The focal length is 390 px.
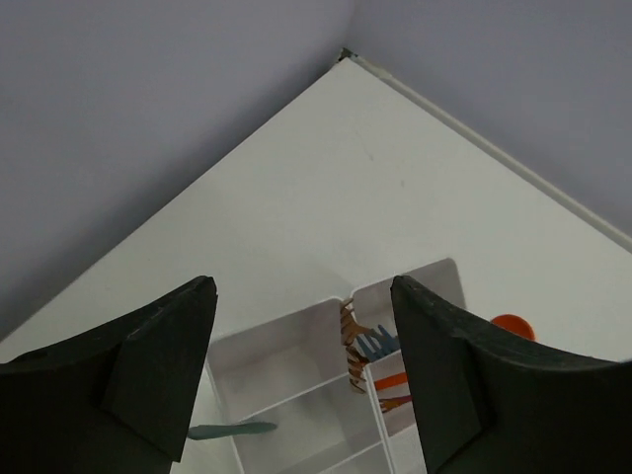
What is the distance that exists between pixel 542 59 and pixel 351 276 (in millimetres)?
350

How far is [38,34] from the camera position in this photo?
0.230 m

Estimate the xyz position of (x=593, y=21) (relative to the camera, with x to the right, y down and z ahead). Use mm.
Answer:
(292, -235, 406)

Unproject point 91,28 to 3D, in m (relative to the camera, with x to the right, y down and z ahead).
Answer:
(-0.151, -0.142, 0.254)

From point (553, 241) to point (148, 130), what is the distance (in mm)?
495

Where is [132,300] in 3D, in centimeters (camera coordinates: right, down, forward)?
(-17.3, 5.4, 35.7)

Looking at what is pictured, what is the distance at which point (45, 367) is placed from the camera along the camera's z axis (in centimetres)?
6.4

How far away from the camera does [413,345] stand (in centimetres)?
12.3

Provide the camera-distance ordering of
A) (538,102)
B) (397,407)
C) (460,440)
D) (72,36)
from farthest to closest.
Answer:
(538,102)
(397,407)
(72,36)
(460,440)

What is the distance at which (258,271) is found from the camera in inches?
15.53

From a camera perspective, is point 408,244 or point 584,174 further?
point 584,174

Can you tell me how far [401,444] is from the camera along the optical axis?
0.264 m

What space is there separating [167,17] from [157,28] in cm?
1.1

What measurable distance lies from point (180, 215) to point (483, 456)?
0.381 m

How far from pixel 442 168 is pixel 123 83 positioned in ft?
1.255

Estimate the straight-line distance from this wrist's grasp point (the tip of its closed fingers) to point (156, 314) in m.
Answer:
0.059

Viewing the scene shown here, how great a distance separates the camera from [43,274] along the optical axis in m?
0.360

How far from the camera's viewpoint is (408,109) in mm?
550

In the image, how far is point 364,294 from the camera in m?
0.267

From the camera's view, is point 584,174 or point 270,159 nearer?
point 270,159

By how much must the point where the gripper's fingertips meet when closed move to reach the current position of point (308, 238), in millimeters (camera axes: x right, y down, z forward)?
(-5, -21, 274)

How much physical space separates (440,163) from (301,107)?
0.200 meters

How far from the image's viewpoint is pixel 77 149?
1.002ft

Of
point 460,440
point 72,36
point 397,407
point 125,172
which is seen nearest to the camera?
point 460,440

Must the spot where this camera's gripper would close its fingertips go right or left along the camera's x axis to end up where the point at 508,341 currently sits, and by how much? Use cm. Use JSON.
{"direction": "right", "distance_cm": 4.7}

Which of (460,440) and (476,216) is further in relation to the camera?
(476,216)

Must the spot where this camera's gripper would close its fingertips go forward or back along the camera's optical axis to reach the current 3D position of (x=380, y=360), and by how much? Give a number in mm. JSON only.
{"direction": "forward", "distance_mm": 111}
